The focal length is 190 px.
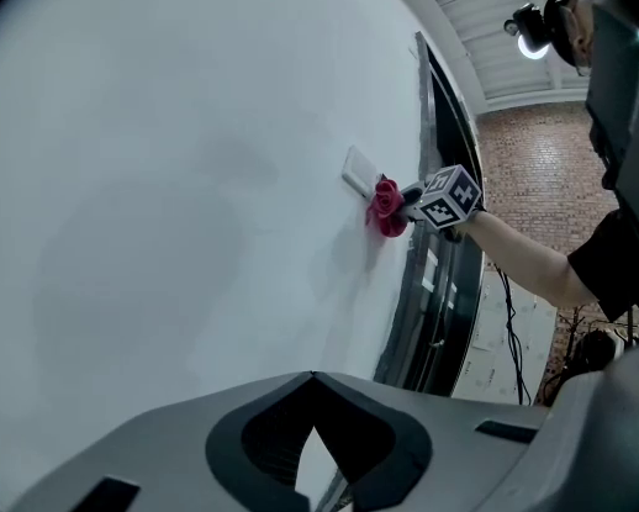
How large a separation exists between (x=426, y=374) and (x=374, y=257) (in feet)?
4.483

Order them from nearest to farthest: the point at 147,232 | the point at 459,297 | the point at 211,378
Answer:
the point at 147,232, the point at 211,378, the point at 459,297

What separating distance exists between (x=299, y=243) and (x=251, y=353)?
179 millimetres

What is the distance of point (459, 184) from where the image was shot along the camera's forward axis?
228mm

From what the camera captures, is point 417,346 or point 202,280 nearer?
point 202,280

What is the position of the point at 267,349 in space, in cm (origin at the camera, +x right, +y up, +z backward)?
(-7.8, -13.9, -25.1)

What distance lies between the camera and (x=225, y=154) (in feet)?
0.703

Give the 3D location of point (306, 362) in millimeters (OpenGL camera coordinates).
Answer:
(-22, -186, -296)

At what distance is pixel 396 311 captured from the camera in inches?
18.72

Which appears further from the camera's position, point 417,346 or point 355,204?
point 417,346

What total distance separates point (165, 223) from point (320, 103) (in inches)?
13.36

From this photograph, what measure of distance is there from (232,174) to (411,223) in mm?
481

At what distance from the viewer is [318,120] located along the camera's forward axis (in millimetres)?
309

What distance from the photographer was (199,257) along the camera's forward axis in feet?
0.652

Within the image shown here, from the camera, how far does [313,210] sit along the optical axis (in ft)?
1.002

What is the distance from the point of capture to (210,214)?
0.679 ft

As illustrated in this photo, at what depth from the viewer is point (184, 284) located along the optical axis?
187mm

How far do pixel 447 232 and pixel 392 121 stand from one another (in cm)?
38.7

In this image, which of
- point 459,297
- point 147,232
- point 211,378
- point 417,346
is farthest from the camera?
point 459,297

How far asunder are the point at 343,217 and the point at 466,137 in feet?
5.859

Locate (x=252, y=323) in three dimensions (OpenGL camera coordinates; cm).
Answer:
(-9.3, -9.3, -23.8)

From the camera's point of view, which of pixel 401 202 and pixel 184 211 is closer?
pixel 184 211

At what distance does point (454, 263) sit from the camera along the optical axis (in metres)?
1.351
